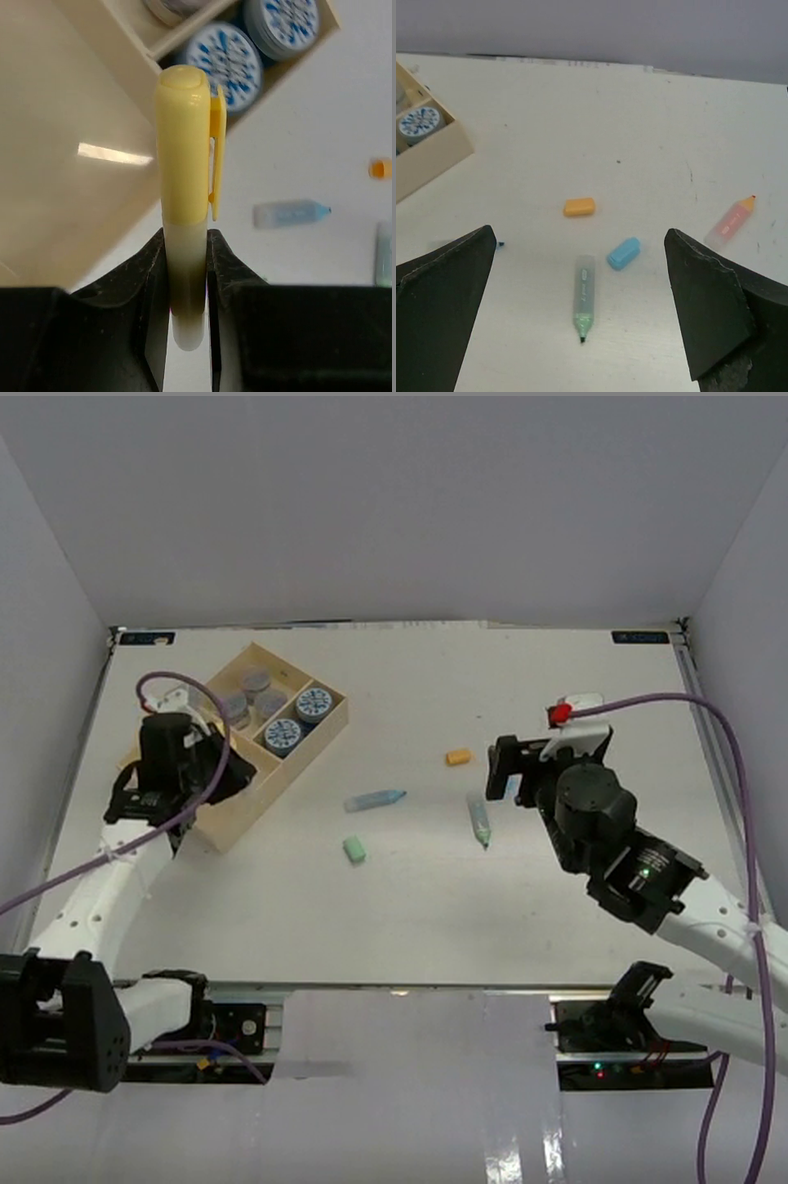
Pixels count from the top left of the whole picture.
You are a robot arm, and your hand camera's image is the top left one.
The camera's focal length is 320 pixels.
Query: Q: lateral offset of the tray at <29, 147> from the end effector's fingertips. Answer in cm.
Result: 12 cm left
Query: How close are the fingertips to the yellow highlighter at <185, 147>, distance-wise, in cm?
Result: about 8 cm
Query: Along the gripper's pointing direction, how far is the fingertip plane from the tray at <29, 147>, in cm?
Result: about 10 cm
